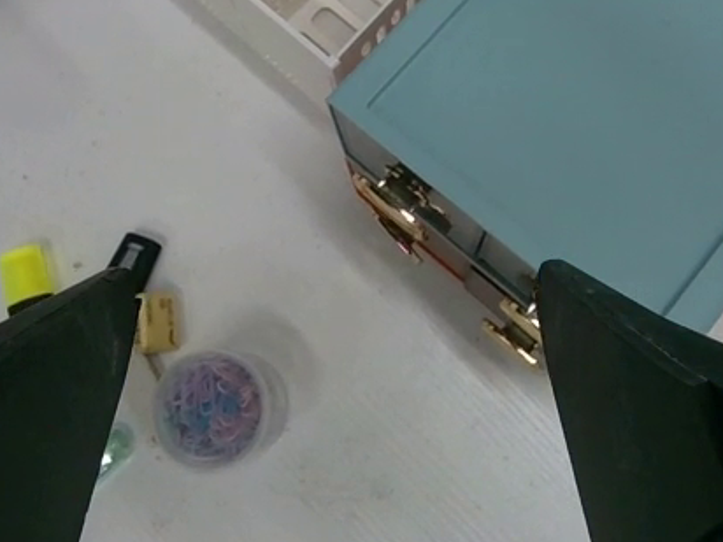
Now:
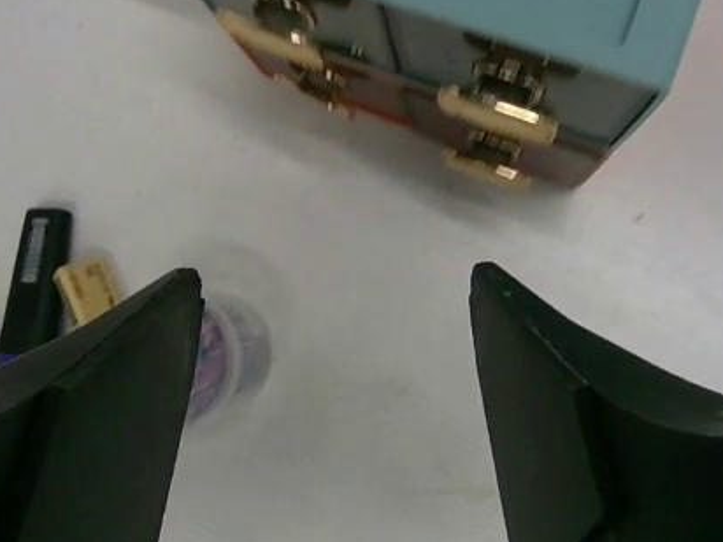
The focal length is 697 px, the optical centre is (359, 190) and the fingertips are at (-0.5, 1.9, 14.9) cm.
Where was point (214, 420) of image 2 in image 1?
[225, 467]
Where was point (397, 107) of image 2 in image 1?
[460, 268]
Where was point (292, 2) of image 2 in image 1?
[414, 188]
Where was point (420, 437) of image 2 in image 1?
[382, 539]
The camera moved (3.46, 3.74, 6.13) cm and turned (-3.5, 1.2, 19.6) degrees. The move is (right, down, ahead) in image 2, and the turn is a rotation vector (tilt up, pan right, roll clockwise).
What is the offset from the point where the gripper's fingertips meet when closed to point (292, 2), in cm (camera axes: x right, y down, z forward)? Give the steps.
In image 1: (414, 188)
Lens distortion: small
Without the rotation = (414, 188) rotated by (3.5, -1.2, -19.6) degrees = (389, 130)
Shift in y = 130 - 2 = 128 px
Pixels from centre = 130 - 190 = -60 px
Depth = (focal length * move down - pixels from centre * move ahead) / shift = (697 * 3.74 - (-60) * 6.13) / 128 = (2606.78 - (-367.8)) / 128 = 2974.58 / 128 = 23.2 cm
Right of the camera = (x - centre x) * depth / focal length = (292 - 359) * 23.2 / 697 = -2.2 cm
Down from the camera = (y - centre y) * depth / focal length = (2 - 190) * 23.2 / 697 = -6.3 cm
Offset = (right, down, depth) - fingertips = (-2.2, -6.3, 23.2) - (-0.5, 1.9, 14.9) = (-1.7, -8.2, 8.3) cm
Is that point where the fingertips would close? no
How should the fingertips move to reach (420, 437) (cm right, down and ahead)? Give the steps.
In image 1: (382, 539)
Lens distortion: small
Without the rotation = (382, 539) rotated by (3.5, -1.2, -19.6) degrees = (473, 463)
Shift in x = 473 - 420 = 53 px
Pixels from centre = 473 - 359 = 114 px
Depth = (focal length * move right - pixels from centre * move ahead) / shift = (697 * 3.46 - 114 * 6.13) / 53 = (2411.62 - 698.82) / 53 = 1712.8 / 53 = 32.3 cm
Right of the camera = (x - centre x) * depth / focal length = (420 - 359) * 32.3 / 697 = 2.8 cm
Down from the camera = (y - centre y) * depth / focal length = (437 - 190) * 32.3 / 697 = 11.4 cm
Offset = (right, down, depth) - fingertips = (2.8, 11.4, 32.3) - (-0.5, 1.9, 14.9) = (3.3, 9.5, 17.4) cm
Is that point where the fingertips would close? no
